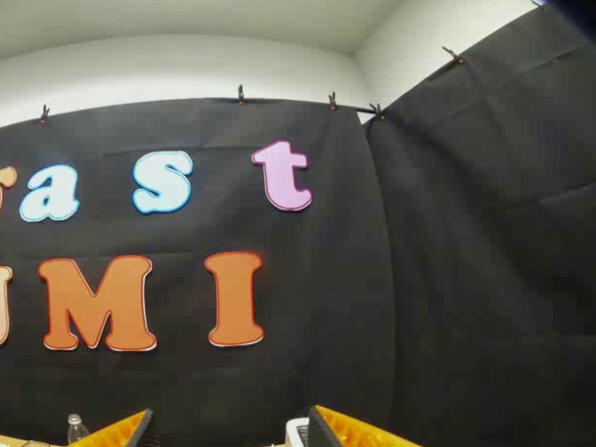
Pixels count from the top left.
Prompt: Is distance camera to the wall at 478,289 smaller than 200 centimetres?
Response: Yes

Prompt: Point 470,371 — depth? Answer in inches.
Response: Approx. 29.3 inches

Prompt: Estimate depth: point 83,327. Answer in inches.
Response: Approx. 29.2 inches

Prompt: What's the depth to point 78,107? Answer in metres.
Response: Approx. 1.010 metres

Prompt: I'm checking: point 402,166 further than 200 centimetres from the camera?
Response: No

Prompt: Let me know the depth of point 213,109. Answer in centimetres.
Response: Approx. 115.5 centimetres

